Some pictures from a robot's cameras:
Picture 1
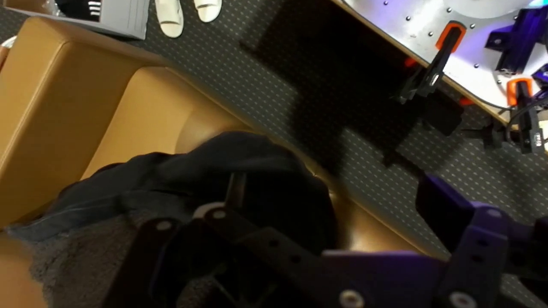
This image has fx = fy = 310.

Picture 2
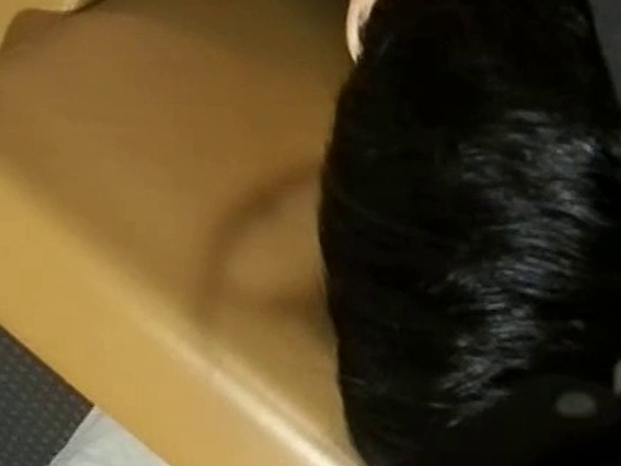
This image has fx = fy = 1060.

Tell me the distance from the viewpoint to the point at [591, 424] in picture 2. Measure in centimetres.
Close to 11.3 centimeters.
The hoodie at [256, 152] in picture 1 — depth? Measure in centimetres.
The hoodie at [256, 152] in picture 1 sits about 58.0 centimeters away.
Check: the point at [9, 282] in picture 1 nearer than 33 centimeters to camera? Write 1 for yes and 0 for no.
0
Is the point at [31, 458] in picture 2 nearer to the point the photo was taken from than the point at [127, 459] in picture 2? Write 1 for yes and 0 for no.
0
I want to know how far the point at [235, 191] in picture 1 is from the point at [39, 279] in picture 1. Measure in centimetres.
That's roughly 31.7 centimeters.
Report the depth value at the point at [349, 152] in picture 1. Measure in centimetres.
124.2 centimeters.
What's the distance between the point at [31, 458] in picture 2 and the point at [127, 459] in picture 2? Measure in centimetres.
They're about 122.6 centimeters apart.
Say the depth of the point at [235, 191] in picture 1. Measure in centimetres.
I'd estimate 13.6 centimeters.
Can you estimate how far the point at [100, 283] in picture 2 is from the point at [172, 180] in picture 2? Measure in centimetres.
It's about 10.1 centimeters.
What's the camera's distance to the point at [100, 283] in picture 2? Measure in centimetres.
The camera is 90.0 centimeters from the point at [100, 283] in picture 2.
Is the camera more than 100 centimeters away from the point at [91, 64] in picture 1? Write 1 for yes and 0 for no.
0
